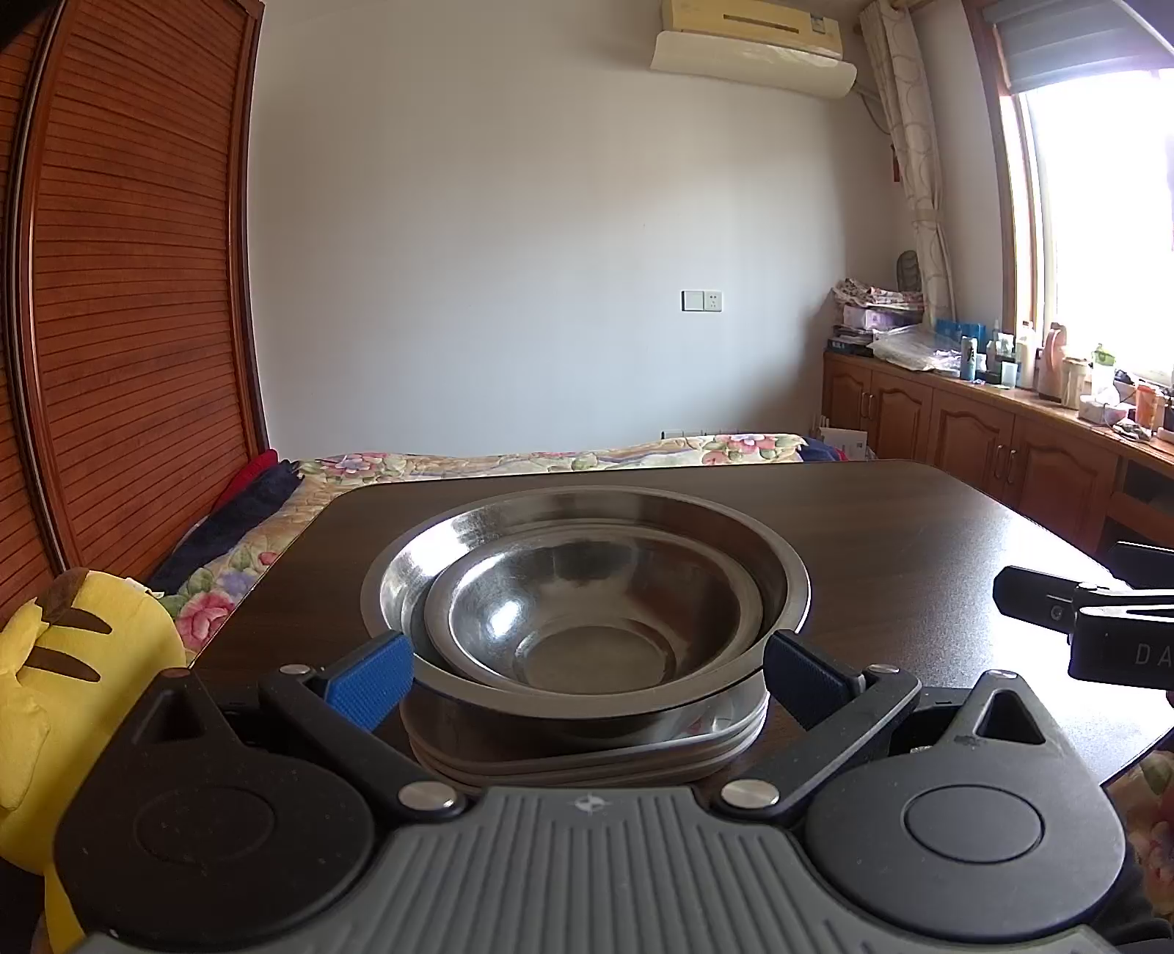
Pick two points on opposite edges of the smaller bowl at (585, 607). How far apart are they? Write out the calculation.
Physical span ≈ 13.2 cm
Edge pixels: (425, 607), (761, 607)
Span in pixels = 761 − 425 = 336 px
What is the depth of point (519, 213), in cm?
189.5
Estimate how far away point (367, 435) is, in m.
2.144
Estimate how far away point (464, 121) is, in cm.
171.8
